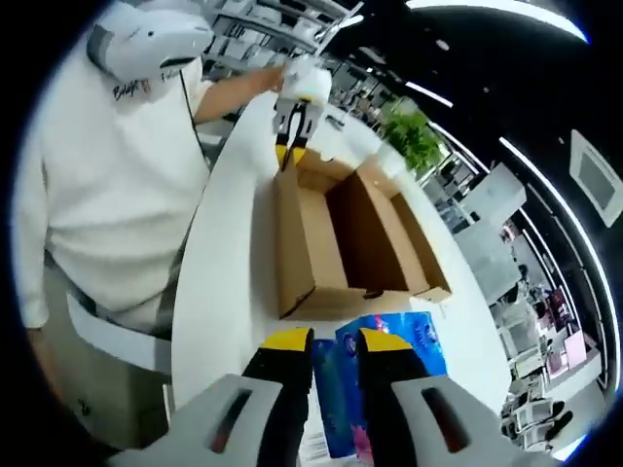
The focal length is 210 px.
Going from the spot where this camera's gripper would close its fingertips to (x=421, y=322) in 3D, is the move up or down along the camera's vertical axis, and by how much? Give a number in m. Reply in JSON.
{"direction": "down", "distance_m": 0.026}

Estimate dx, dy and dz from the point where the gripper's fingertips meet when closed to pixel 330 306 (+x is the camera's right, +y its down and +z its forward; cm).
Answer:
(-0.9, 2.4, 9.7)

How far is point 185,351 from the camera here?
14.3 centimetres

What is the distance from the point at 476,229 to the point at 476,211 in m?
4.80

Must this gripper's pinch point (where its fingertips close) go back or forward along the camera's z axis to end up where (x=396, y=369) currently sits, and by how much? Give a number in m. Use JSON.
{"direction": "back", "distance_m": 0.060}

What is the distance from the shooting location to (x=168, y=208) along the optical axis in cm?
20.6

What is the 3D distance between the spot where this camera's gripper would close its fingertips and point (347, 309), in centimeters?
12.4

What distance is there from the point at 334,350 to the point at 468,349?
53.2 cm

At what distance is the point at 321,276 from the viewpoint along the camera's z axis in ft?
1.03

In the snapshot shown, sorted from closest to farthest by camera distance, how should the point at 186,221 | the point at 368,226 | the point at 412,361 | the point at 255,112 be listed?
1. the point at 412,361
2. the point at 186,221
3. the point at 368,226
4. the point at 255,112

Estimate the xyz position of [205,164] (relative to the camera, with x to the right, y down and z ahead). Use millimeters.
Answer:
(-225, -133, 312)

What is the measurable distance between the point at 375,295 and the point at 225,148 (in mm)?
405

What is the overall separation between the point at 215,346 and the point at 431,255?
1.381 feet

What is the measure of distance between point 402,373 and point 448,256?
0.86m

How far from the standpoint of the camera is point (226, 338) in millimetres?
181

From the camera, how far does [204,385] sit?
0.13 meters

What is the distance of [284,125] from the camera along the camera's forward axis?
312 millimetres

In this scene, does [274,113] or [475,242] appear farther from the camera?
[475,242]

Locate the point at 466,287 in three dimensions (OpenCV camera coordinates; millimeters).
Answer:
(588, 214, 710)

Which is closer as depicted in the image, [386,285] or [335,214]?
[386,285]

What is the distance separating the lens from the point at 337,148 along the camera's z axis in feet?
2.52

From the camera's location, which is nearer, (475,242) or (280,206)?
(280,206)

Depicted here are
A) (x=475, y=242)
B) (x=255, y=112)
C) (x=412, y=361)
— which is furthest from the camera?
(x=475, y=242)

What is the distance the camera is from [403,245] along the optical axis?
39.3 centimetres

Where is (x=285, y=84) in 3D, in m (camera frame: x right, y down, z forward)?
(-0.065, -0.234, 0.245)

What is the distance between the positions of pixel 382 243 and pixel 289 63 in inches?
12.84

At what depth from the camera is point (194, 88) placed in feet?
0.84
